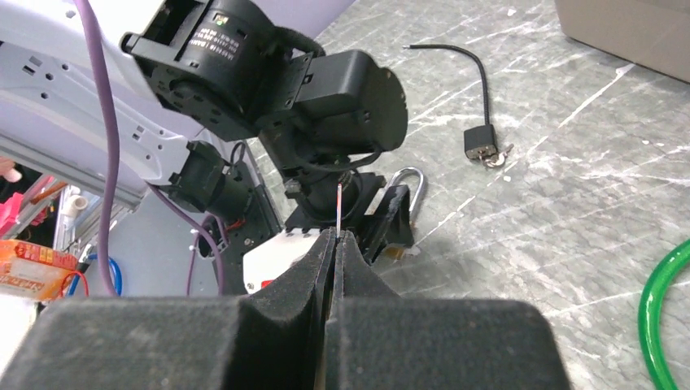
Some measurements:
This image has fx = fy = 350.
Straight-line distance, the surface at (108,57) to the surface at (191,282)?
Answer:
42.3 centimetres
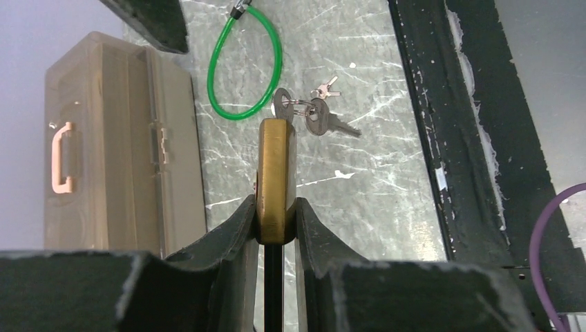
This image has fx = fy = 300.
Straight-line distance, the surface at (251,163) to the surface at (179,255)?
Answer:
49.6 centimetres
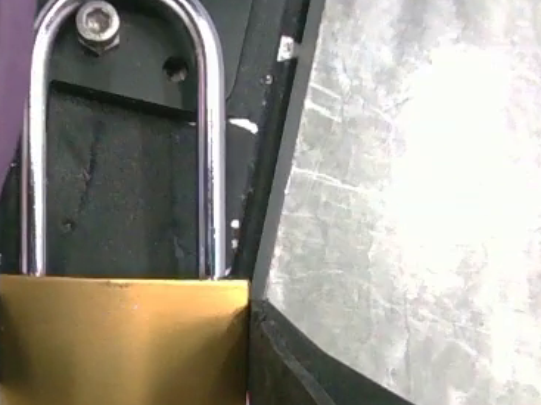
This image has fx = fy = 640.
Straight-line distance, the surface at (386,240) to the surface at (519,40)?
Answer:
6.5 centimetres
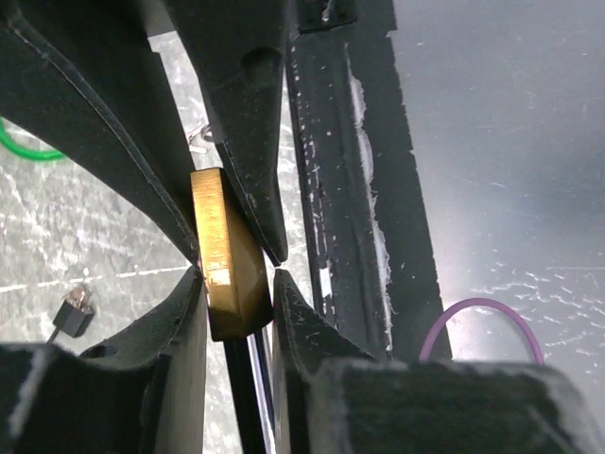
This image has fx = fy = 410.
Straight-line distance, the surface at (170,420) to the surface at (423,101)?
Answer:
45.5 centimetres
